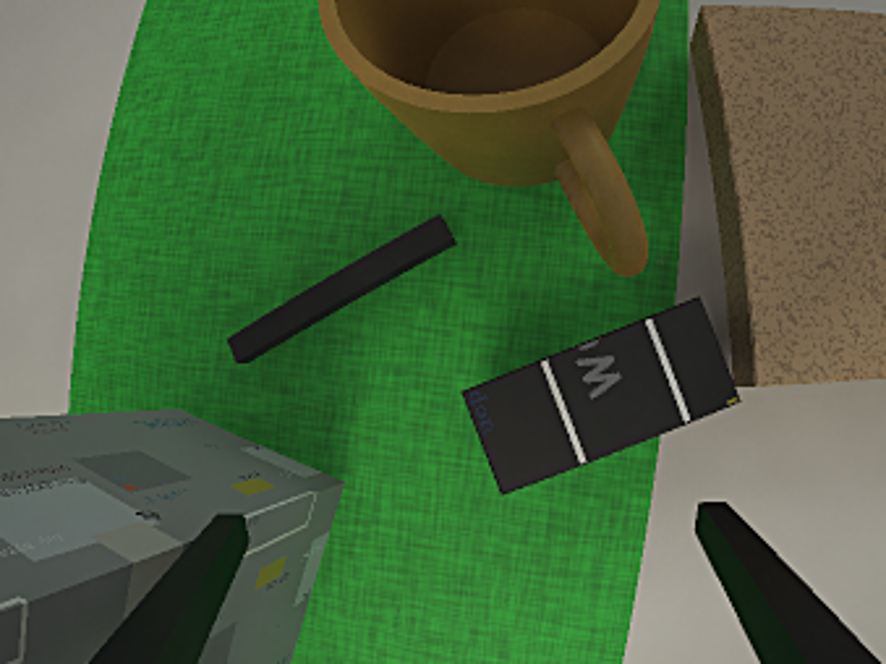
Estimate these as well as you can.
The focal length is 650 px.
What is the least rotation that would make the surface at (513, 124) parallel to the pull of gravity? 3 deg
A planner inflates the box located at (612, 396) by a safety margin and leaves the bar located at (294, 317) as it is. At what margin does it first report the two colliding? 49 millimeters
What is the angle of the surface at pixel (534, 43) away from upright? 90 deg
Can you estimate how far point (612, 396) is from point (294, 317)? 114 millimeters
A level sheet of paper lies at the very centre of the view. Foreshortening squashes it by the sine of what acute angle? 77 deg
